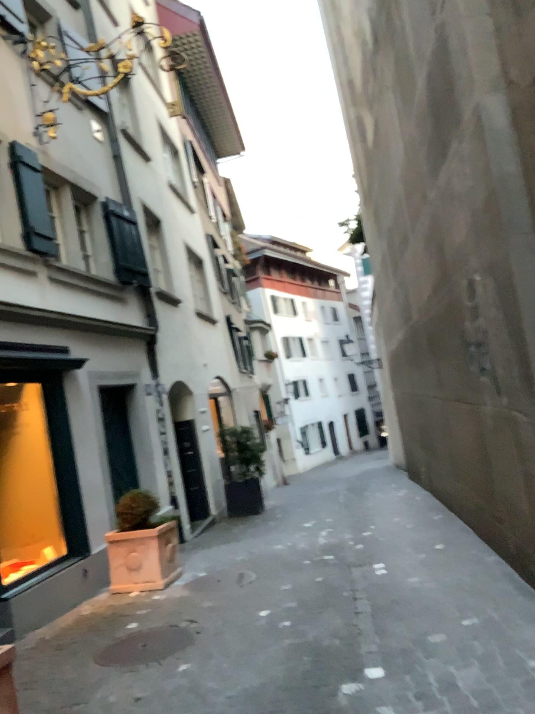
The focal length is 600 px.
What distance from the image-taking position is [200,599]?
4945 millimetres

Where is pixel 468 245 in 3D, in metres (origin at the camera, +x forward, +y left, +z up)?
(3.81, -1.29, 0.66)

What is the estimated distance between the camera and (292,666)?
3299mm

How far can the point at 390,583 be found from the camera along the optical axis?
4.53m

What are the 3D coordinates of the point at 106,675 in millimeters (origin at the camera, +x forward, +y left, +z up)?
(3607, 967, -1963)

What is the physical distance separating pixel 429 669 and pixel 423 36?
13.2 ft

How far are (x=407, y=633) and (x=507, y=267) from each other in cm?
216

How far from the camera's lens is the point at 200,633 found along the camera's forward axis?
4113 millimetres

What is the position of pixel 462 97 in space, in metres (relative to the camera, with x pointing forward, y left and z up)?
(3.39, -1.11, 1.43)

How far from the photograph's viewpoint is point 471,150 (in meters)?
3.37

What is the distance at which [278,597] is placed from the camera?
4.64 meters

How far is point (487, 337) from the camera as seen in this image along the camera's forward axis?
12.4 ft

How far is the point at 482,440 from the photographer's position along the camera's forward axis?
453cm

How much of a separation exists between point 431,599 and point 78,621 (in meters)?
2.84

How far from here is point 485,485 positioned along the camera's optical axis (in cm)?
458
